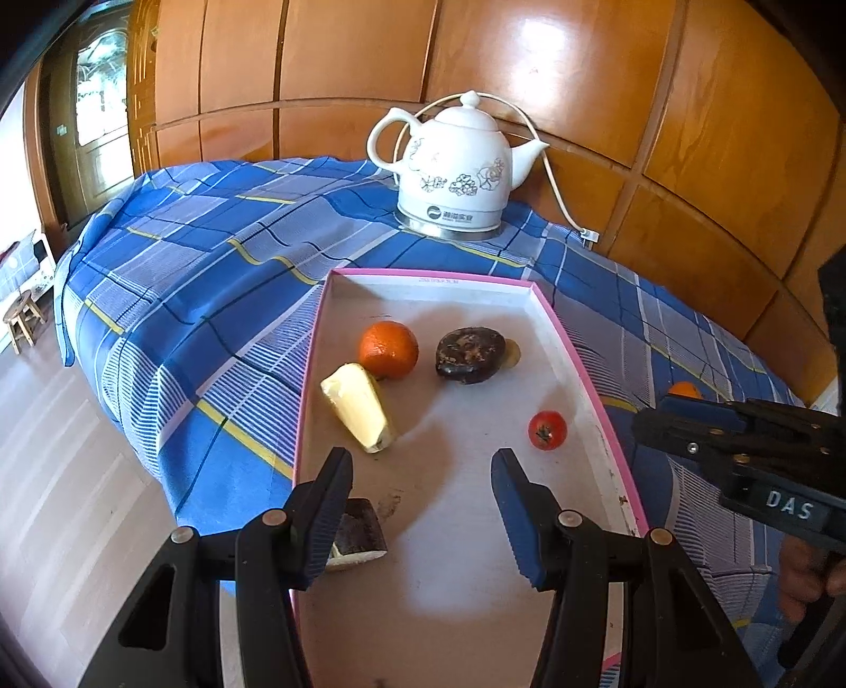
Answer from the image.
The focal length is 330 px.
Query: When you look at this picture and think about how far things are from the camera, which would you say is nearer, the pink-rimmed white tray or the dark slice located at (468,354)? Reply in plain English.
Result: The pink-rimmed white tray is nearer.
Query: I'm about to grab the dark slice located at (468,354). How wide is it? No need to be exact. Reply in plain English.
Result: 5 cm wide.
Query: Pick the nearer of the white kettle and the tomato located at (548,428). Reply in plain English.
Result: The tomato, it seems.
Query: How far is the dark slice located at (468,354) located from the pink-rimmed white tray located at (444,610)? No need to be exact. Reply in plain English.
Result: Straight line: 15 cm.
